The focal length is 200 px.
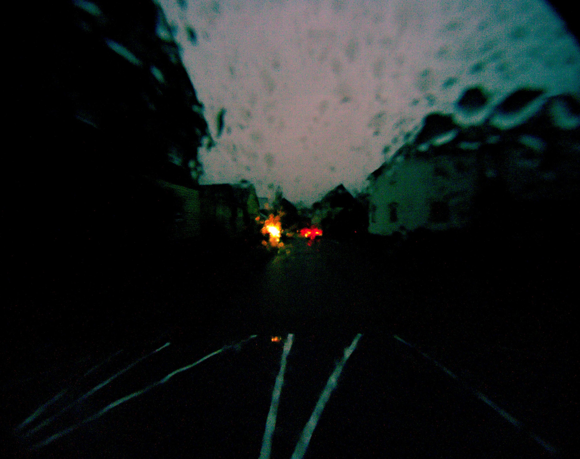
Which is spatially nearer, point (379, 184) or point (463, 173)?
point (463, 173)

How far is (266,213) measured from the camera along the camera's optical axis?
47017 mm

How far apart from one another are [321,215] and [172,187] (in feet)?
113

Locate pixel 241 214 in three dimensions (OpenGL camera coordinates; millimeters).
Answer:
(-5198, 1844, -21485)

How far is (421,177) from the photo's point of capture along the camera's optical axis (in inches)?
460

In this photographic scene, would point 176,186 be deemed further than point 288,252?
No

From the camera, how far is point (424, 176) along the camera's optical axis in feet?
38.1

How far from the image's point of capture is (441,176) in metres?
11.6

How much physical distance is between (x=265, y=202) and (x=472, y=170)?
4451cm

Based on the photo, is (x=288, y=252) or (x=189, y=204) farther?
(x=288, y=252)

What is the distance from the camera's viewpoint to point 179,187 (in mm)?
10203

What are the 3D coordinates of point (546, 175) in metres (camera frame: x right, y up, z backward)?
(12.14, 2.65, -9.68)

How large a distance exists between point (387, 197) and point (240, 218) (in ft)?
45.2

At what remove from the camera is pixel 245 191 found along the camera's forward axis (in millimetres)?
31385

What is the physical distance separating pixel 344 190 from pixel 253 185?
18.8 metres

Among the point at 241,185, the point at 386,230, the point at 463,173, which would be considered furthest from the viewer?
the point at 241,185

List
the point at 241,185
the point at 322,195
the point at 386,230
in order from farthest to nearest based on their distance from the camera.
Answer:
the point at 322,195 → the point at 241,185 → the point at 386,230

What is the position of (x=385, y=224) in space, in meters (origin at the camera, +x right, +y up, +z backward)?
(6.90, 0.52, -14.94)

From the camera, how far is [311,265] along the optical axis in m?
9.57

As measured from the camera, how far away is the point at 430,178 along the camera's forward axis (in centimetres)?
1152

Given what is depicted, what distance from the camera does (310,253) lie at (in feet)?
48.6

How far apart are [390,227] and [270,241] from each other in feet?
53.8

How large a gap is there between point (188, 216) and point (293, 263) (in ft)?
20.4
